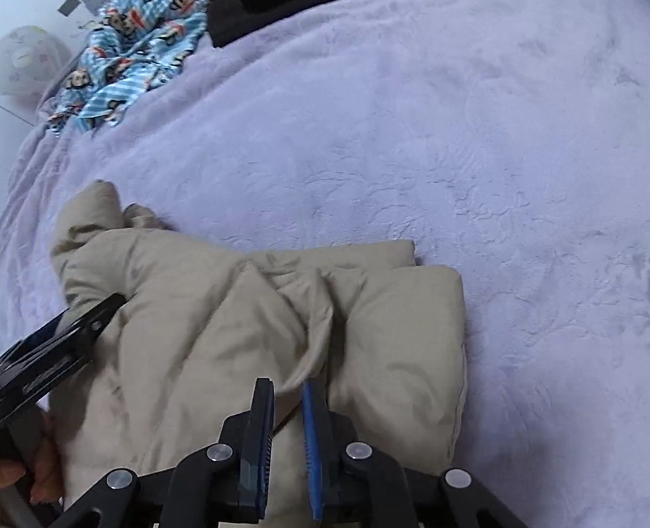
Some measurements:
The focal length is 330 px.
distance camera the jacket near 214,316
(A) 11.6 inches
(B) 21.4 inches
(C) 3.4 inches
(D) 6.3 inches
D
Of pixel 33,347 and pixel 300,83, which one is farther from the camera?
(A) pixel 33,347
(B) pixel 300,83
B
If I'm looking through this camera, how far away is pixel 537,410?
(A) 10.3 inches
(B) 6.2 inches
B
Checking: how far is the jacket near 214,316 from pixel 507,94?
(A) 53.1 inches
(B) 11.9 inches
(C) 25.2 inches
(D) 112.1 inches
B
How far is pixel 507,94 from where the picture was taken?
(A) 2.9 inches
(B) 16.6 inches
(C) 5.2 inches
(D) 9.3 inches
D
